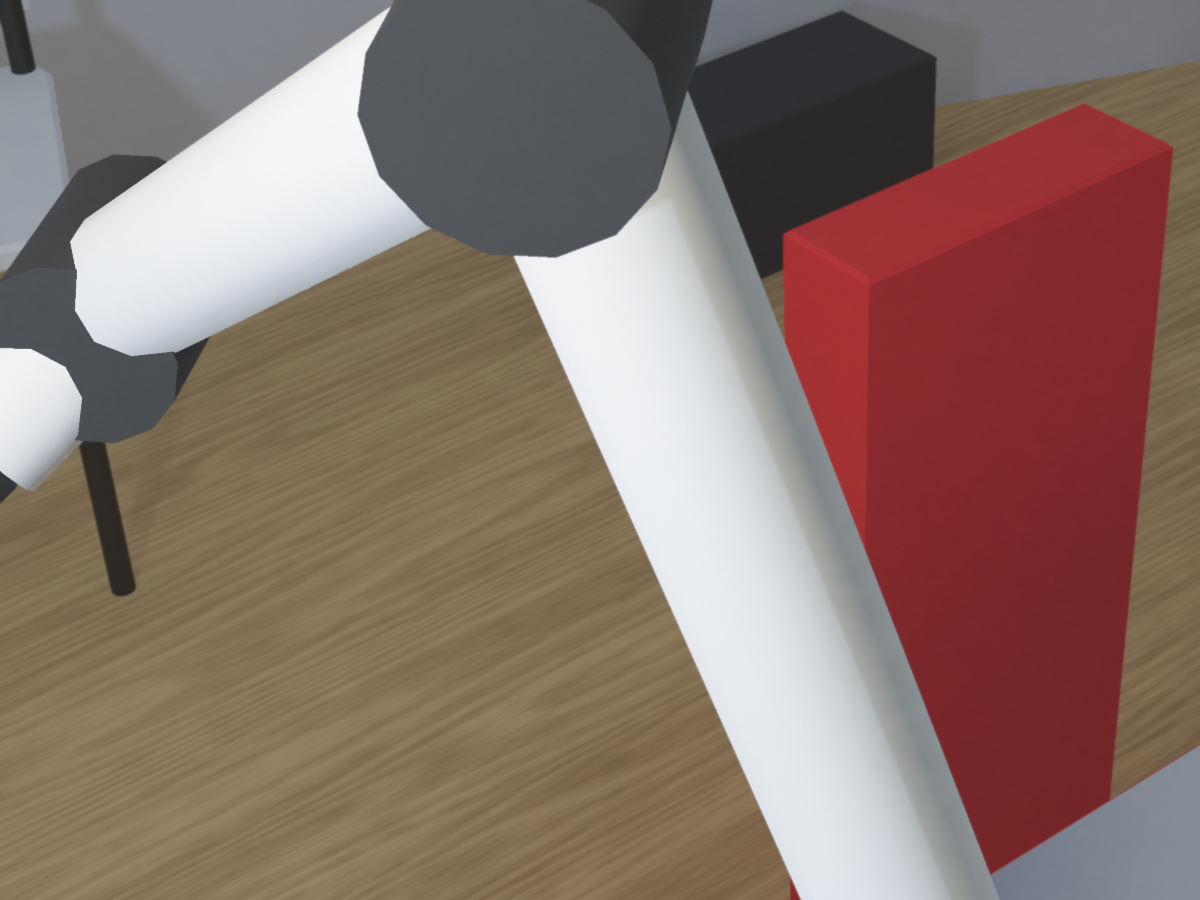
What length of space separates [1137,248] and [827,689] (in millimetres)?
1284

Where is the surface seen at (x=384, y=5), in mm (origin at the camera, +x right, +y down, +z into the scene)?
(-286, -590, 3161)

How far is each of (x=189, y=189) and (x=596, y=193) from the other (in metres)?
0.199

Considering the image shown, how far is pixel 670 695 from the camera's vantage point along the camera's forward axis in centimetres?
245.6

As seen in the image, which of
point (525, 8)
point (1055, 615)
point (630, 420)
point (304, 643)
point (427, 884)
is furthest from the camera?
point (304, 643)

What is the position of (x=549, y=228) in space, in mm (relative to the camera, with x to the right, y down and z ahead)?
(-12, -52, 557)

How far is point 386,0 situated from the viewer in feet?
10.360

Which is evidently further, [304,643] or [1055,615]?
[304,643]

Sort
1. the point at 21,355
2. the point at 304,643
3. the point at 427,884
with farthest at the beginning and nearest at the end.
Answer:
the point at 304,643, the point at 427,884, the point at 21,355

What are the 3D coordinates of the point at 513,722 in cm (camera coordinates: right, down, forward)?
(-8.9, 27.9, 243.6)

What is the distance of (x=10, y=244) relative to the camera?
93.11 inches

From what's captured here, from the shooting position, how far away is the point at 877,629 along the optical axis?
0.651 m

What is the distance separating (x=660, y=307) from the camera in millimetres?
581

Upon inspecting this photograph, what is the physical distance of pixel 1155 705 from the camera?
94.67 inches

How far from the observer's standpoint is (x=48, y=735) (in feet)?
8.064

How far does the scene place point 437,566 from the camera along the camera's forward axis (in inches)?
104.41

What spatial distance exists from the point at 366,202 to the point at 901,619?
132.0cm

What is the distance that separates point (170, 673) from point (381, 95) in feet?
6.725

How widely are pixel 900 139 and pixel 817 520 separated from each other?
2.570m

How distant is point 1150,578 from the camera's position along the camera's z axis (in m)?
2.568

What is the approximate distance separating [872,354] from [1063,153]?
0.242 m

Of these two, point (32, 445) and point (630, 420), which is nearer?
point (630, 420)

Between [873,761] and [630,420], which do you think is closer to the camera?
[630,420]
